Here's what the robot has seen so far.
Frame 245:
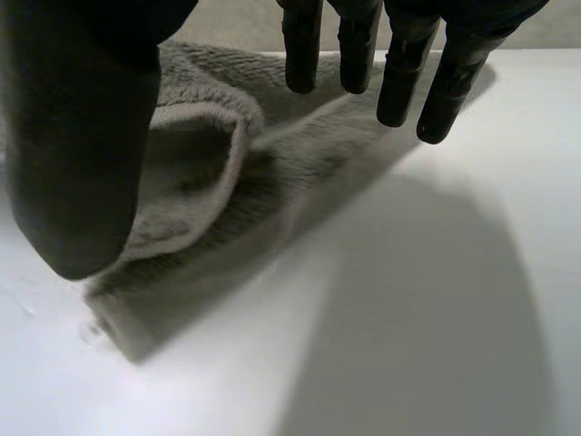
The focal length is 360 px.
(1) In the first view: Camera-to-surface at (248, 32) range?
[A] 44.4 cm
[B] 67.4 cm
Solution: [B] 67.4 cm
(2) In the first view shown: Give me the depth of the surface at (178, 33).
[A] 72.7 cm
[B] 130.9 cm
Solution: [A] 72.7 cm
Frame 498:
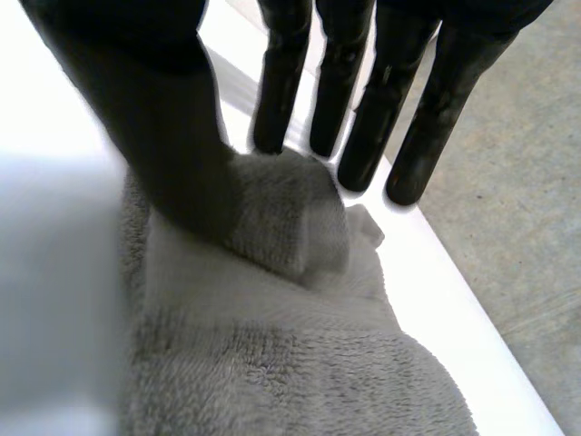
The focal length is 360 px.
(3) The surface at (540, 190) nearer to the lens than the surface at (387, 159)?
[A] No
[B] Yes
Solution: [B] Yes
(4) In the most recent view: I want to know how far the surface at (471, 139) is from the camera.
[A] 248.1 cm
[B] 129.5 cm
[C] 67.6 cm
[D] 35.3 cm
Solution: [C] 67.6 cm
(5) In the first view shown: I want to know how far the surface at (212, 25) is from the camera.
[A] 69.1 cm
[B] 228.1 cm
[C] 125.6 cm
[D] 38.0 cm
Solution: [A] 69.1 cm
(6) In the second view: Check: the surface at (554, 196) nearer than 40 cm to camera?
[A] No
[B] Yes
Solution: [A] No
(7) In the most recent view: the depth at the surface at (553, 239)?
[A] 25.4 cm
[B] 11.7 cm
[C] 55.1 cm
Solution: [C] 55.1 cm
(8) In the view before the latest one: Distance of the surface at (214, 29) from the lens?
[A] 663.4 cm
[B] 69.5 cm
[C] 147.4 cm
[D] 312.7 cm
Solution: [B] 69.5 cm
